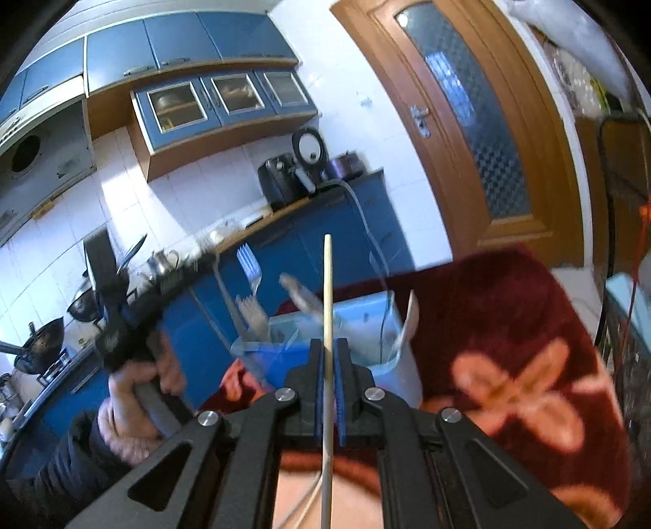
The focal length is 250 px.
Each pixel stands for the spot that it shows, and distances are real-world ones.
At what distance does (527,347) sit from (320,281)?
0.884 m

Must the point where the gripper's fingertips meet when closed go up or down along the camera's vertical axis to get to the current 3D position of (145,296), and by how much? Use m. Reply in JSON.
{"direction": "up", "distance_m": 0.026}

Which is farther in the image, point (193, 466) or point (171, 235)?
point (171, 235)

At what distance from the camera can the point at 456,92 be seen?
0.828m

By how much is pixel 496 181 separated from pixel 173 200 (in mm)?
1656

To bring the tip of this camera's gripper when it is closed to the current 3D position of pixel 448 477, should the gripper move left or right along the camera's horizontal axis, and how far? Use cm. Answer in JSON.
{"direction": "right", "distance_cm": 3.0}

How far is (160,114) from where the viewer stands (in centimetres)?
73.1

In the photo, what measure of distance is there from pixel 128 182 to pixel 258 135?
0.817 metres

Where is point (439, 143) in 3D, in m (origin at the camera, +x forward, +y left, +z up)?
(1.050, -0.585, 0.720)

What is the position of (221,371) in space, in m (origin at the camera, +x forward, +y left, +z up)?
(0.739, 0.348, -0.295)

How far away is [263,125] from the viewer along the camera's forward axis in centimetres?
116.0

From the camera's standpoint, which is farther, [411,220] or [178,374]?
[411,220]

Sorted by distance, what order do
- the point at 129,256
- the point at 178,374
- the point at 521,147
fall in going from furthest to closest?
the point at 521,147 → the point at 129,256 → the point at 178,374

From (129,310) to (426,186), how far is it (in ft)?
4.759

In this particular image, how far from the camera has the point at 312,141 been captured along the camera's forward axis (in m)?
1.416

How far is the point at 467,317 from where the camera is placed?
286mm

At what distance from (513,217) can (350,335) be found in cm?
128.2

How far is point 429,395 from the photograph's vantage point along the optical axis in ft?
0.775

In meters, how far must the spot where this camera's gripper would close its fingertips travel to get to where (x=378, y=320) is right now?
0.115

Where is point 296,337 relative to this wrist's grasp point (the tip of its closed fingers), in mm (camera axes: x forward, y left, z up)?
(159, 37, -28)

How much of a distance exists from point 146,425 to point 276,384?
0.142 metres

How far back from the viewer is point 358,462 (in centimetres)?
18.4

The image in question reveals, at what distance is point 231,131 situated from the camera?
102.0 centimetres

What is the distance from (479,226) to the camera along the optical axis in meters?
1.162

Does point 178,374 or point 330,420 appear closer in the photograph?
point 330,420

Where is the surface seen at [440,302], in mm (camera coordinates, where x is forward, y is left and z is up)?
(344, -171, -30)

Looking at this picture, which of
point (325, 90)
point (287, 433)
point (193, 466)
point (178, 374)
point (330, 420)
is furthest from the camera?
point (325, 90)
